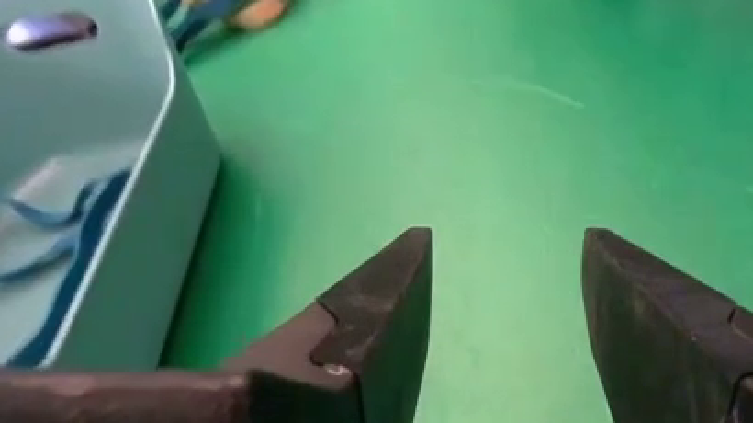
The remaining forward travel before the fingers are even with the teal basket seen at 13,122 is 25 centimeters.
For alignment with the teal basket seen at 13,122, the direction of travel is left.
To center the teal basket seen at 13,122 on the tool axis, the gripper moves 29 centimeters left and 5 centimeters down.
